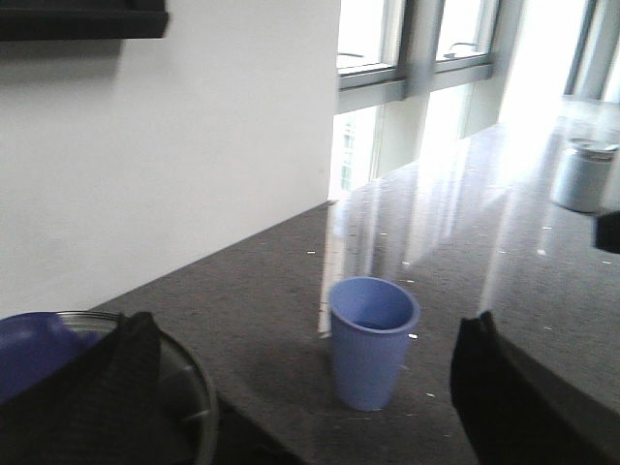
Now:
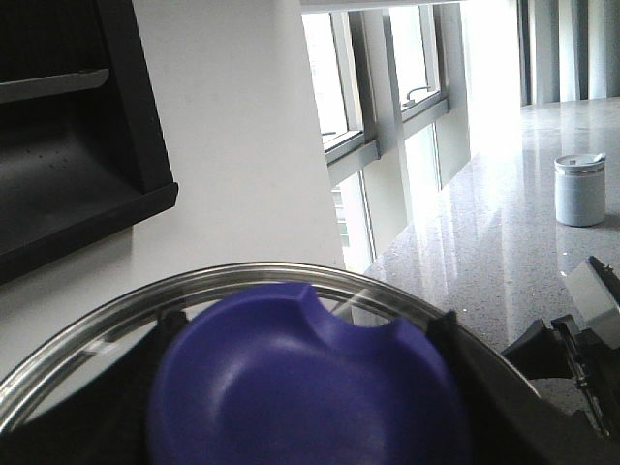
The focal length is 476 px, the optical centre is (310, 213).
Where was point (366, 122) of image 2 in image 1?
[400, 60]
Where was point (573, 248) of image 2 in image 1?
[558, 225]
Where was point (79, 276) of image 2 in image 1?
[54, 81]
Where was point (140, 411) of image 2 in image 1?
on the gripper
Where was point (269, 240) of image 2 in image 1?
[259, 124]
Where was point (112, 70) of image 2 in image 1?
out of view
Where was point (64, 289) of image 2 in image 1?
[35, 87]
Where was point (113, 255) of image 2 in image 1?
[93, 73]
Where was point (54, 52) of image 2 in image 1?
out of view
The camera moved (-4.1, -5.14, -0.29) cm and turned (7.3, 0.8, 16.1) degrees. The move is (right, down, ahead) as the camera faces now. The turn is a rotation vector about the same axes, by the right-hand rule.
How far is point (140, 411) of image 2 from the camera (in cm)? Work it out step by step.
Same point in image 1: it moves with the camera, so can't triangulate
Depth ≈ 7.5 cm
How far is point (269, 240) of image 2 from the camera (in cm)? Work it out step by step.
Same point in image 1: (259, 124)
Lens distortion: small
Without the rotation = (259, 124) rotated by (-7.3, -0.8, -16.1) degrees = (239, 203)
Parallax in y = 203 − 240 = -37 px
Pixels from centre = 203 − 213 = -10 px
Depth = (focal length × move down − pixels from centre × move ahead) / parallax = (476 × (-5.14) − (-10) × (-0.29)) / (-37) = (-2446.64 − 2.9) / (-37) = -2449.54 / (-37) = 66.2 cm
